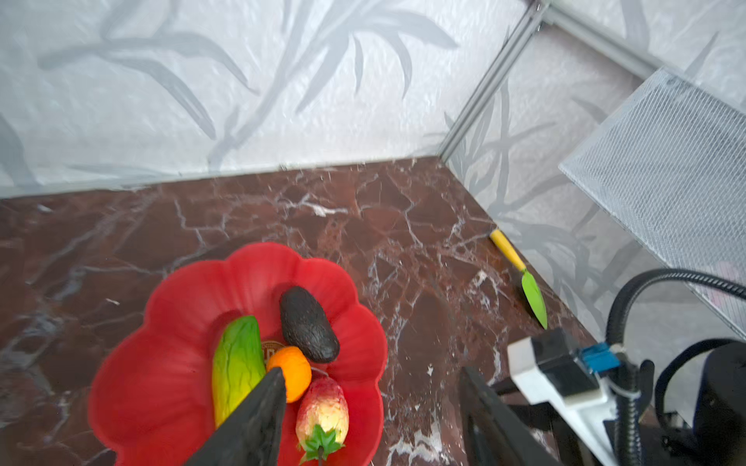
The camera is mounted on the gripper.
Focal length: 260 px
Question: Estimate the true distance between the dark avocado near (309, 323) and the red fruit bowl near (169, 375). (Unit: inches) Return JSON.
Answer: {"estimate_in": 5.2}

